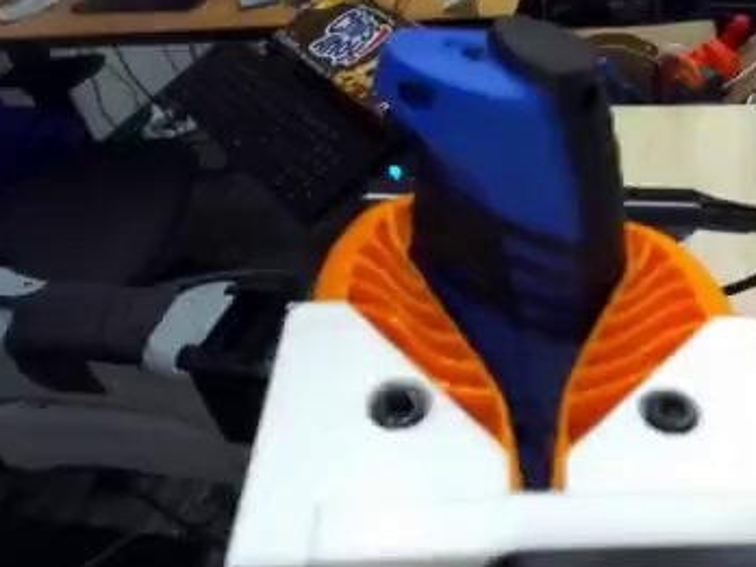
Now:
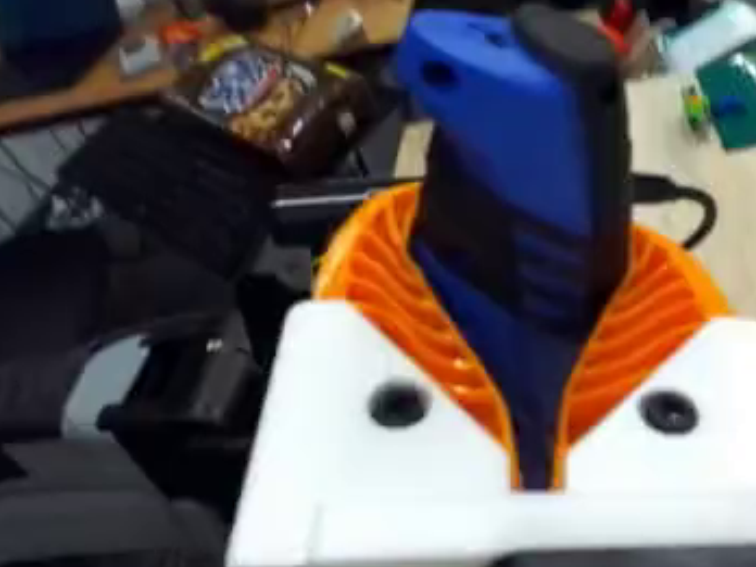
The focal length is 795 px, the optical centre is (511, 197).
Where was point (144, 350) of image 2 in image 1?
[229, 297]
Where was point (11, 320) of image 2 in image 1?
[98, 218]
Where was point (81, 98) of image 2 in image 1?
[197, 22]
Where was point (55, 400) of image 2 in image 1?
[142, 331]
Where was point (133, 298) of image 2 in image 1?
[215, 221]
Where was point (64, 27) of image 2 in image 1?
out of view
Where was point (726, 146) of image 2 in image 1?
out of view
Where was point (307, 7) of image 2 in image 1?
out of view
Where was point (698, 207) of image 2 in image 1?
out of view
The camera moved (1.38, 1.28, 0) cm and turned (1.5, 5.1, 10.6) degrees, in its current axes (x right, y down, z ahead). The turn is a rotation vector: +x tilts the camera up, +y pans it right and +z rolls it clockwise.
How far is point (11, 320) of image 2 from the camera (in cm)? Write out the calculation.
Same point in image 1: (98, 218)
Lens distortion: small
With the camera's turn undone = (98, 218) rotated by (-1.5, -5.1, -10.6) degrees = (17, 327)
Disparity in y = 327 - 320 = 7 px, too small to triangulate
Depth ~ 157.1 cm
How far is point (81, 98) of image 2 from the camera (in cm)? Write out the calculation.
Same point in image 1: (197, 22)
Lens distortion: small
With the camera's turn undone = (197, 22) rotated by (-1.5, -5.1, -10.6) degrees = (88, 106)
Disparity in y = 106 - 98 = 8 px, too small to triangulate
Depth ~ 147.6 cm
